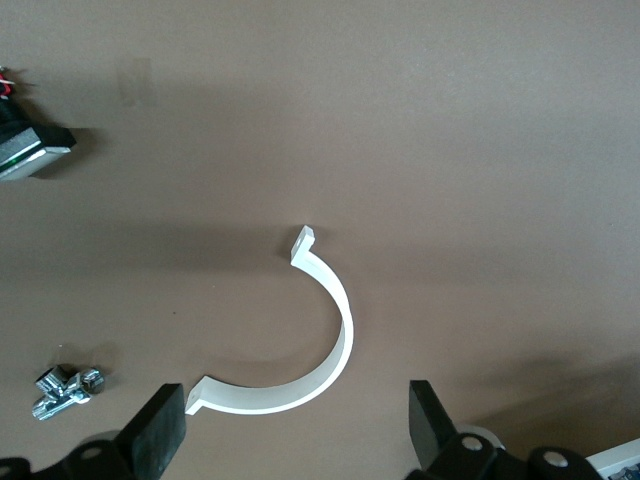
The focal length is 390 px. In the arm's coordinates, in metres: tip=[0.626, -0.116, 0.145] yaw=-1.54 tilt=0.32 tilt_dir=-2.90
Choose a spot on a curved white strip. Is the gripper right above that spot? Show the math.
Curved white strip: pixel (212, 394)
Where the gripper would land: (295, 252)
Offset right in the image ≈ -0.079 m
Offset up in the image ≈ -0.133 m
Image right, in the arm's axes = (cos(yaw), sin(yaw)) = (cos(-1.54), sin(-1.54)) = (0.031, -1.000)
Image up, in the arm's axes = (-sin(yaw), cos(yaw)) = (1.000, 0.031)
Move = offset right × image right + offset up × image up = -0.079 × (0.031, -1.000) + (-0.133) × (1.000, 0.031) = (-0.135, 0.075) m
Goal = tip + move = (0.626, -0.116) + (-0.135, 0.075) = (0.491, -0.041) m
Length of the move = √((-0.135)² + 0.075²) = 0.154 m
Lined up (within 0.02 m)? 0.154 ≥ 0.02, so no
